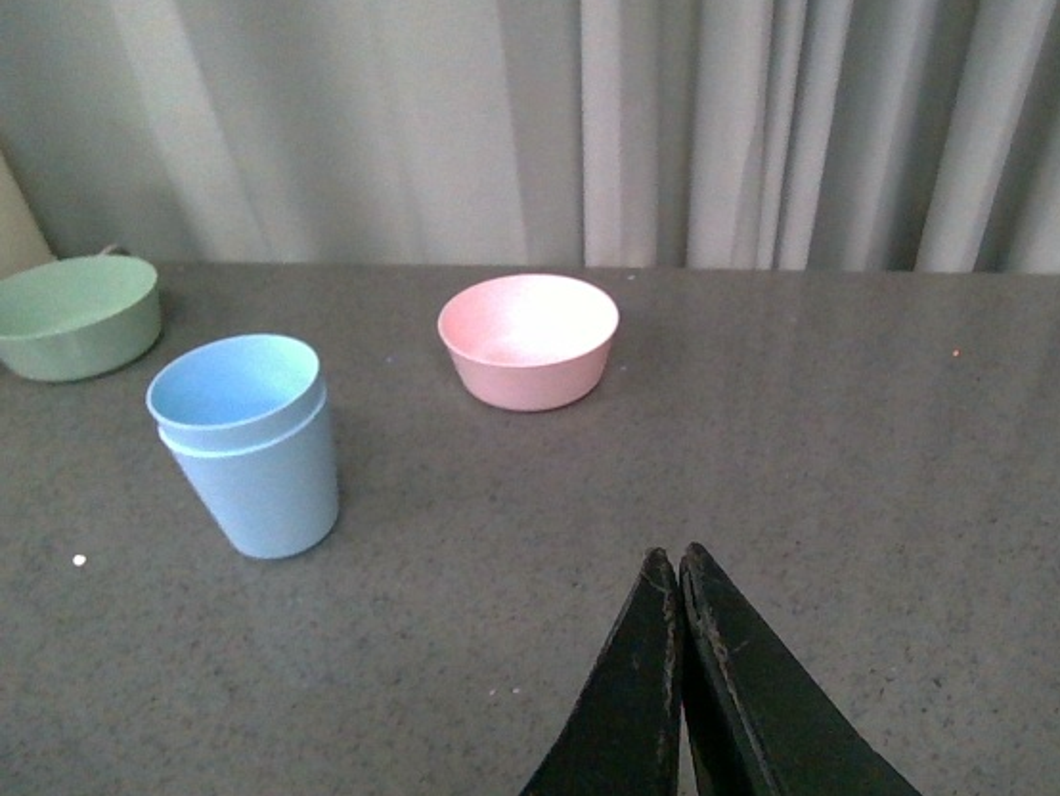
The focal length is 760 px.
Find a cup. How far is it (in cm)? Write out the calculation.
Location: (253, 490)
Endpoints: (214, 340), (305, 549)
Apparent size = sqrt((305 - 214)**2 + (549 - 340)**2) = 228 px
Real size ~ 11.6 cm
Distance from the camera = focal length * real size / apparent size = 760 * 11.6 / 228 = 38.7 cm
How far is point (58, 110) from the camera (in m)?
0.631
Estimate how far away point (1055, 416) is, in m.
0.502
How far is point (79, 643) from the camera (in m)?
0.349
